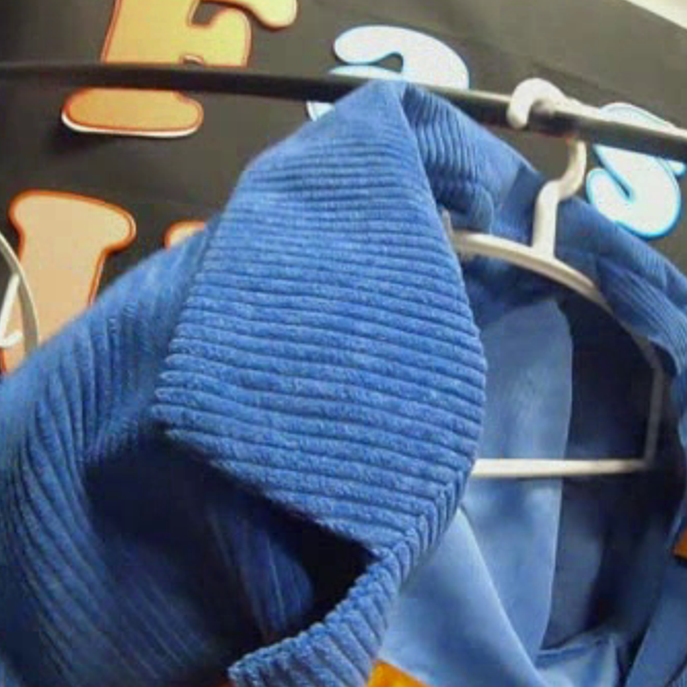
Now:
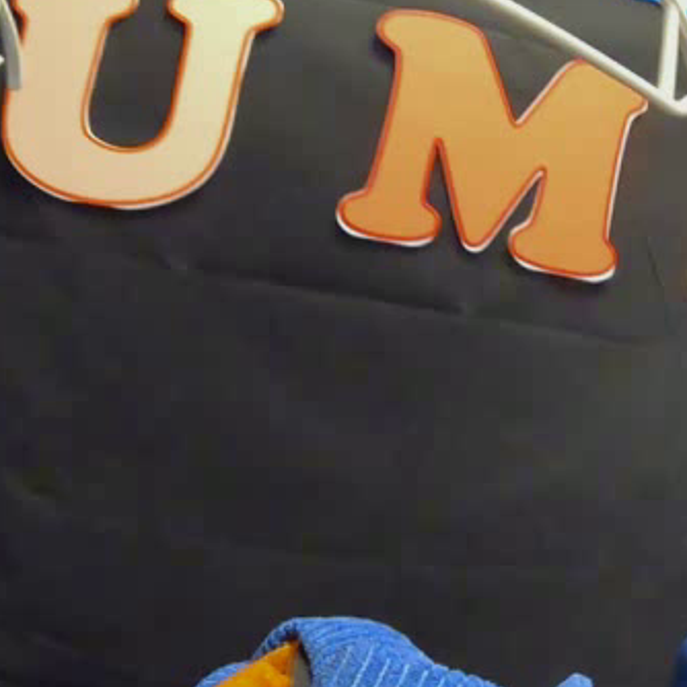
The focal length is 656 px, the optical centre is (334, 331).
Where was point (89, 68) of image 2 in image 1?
[85, 299]
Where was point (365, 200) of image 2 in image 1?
hidden
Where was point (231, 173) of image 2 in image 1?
hidden
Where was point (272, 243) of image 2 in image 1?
hidden
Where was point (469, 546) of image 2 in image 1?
out of view
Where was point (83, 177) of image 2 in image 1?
hidden
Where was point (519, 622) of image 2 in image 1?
out of view
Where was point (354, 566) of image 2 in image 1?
out of view
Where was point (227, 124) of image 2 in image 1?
hidden
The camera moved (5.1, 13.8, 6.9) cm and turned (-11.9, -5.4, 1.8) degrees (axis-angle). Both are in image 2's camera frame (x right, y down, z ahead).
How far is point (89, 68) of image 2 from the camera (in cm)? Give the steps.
Same point in image 1: (85, 299)
Lens distortion: too large to triangulate
Estimated depth: about 65.2 cm
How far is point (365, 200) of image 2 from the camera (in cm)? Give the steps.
Same point in image 1: hidden, so can't triangulate
Estimated depth: about 71.8 cm
